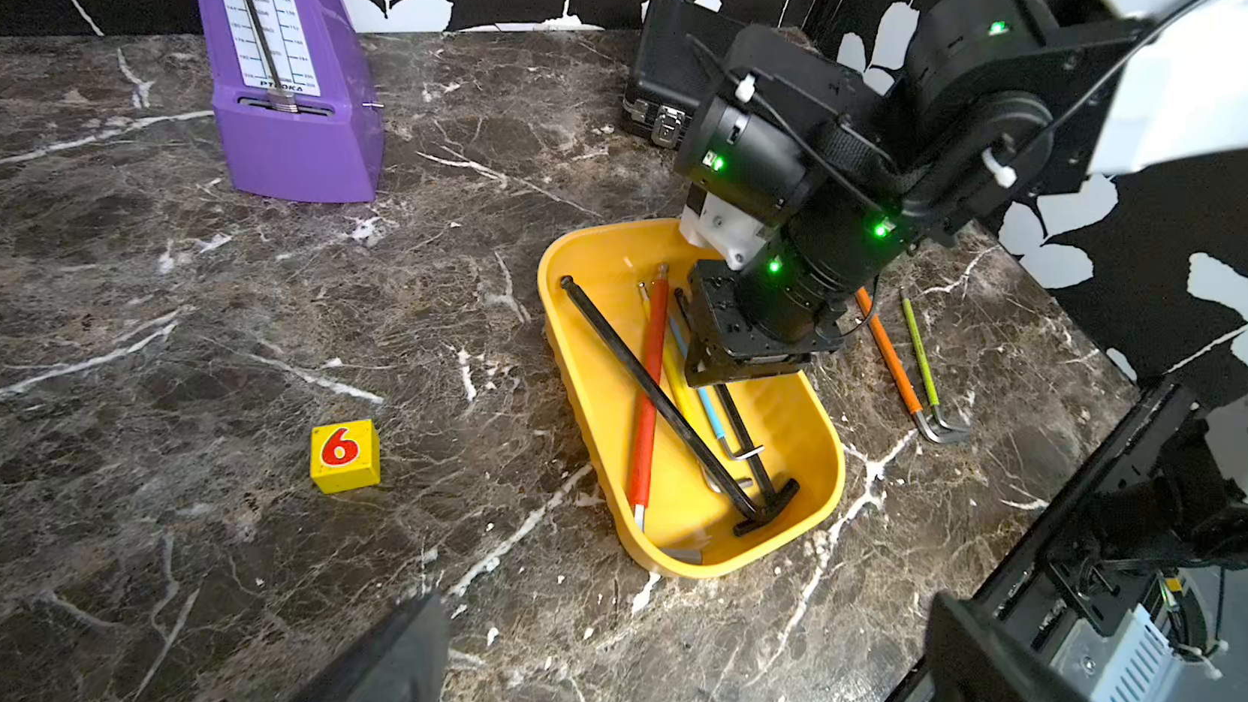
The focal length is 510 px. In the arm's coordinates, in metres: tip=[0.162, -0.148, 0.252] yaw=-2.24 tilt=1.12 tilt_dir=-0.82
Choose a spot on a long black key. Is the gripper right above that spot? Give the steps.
Long black key: pixel (607, 332)
Spot straight below the gripper: (560, 691)
Offset right in the picture ≈ -0.002 m
Offset up in the picture ≈ 0.198 m
Picture right, in the arm's axes = (cos(yaw), sin(yaw)) = (cos(-2.24), sin(-2.24)) = (-0.620, -0.784)
Picture up, in the arm's axes = (-sin(yaw), cos(yaw)) = (0.784, -0.620)
Move = offset right × picture right + offset up × picture up = -0.002 × (-0.620, -0.784) + 0.198 × (0.784, -0.620) = (0.156, -0.121) m
New position = tip + move = (0.162, -0.148) + (0.156, -0.121) = (0.318, -0.269) m
Distance to move = √(0.156² + (-0.121)²) = 0.197 m
Lined up (within 0.02 m)? 0.197 ≥ 0.02, so no
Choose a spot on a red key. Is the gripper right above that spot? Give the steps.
Red key: pixel (645, 462)
Spot straight below the gripper: (560, 691)
Offset right in the picture ≈ 0.036 m
Offset up in the picture ≈ 0.123 m
Picture right, in the arm's axes = (cos(yaw), sin(yaw)) = (cos(-2.24), sin(-2.24)) = (-0.620, -0.784)
Picture up, in the arm's axes = (-sin(yaw), cos(yaw)) = (0.784, -0.620)
Move = offset right × picture right + offset up × picture up = 0.036 × (-0.620, -0.784) + 0.123 × (0.784, -0.620) = (0.074, -0.104) m
New position = tip + move = (0.162, -0.148) + (0.074, -0.104) = (0.236, -0.252) m
Distance to move = √(0.074² + (-0.104)²) = 0.128 m
Lined up (within 0.02 m)? 0.128 ≥ 0.02, so no
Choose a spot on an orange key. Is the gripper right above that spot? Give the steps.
Orange key: pixel (890, 360)
Spot straight below the gripper: (560, 691)
Offset right in the picture ≈ 0.271 m
Offset up in the picture ≈ 0.251 m
Picture right, in the arm's axes = (cos(yaw), sin(yaw)) = (cos(-2.24), sin(-2.24)) = (-0.620, -0.784)
Picture up, in the arm's axes = (-sin(yaw), cos(yaw)) = (0.784, -0.620)
Move = offset right × picture right + offset up × picture up = 0.271 × (-0.620, -0.784) + 0.251 × (0.784, -0.620) = (0.029, -0.368) m
New position = tip + move = (0.162, -0.148) + (0.029, -0.368) = (0.191, -0.516) m
Distance to move = √(0.029² + (-0.368)²) = 0.369 m
Lined up (within 0.02 m)? 0.369 ≥ 0.02, so no
